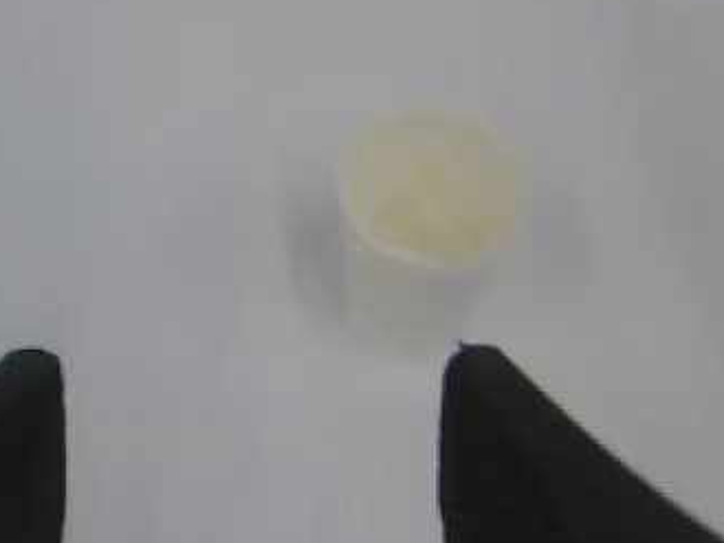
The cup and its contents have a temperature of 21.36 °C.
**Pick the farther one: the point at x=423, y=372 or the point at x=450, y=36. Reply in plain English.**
Farther: the point at x=450, y=36

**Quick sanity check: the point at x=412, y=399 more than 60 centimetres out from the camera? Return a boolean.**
false

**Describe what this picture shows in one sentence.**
A blurry white cup with something pale yellow inside stands on a plain light grey surface, with two dark gripper fingers at the bottom of the view.

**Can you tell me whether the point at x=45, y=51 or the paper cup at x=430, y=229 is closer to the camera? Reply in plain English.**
The closer one is the paper cup at x=430, y=229.

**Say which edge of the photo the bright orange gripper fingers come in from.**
The bottom edge, but they're black.

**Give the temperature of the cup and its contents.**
The cup and its contents are at 21.36 °C.

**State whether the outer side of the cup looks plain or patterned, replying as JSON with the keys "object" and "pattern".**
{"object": "cup", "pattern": "plain"}

